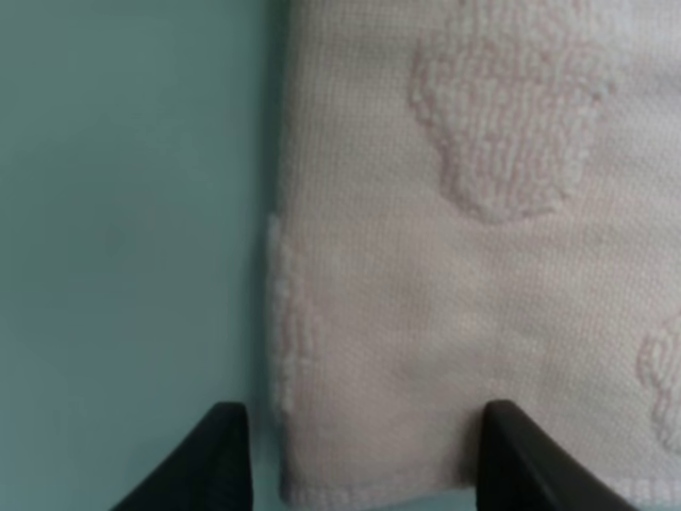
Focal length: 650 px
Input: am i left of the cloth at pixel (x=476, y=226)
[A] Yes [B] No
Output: A
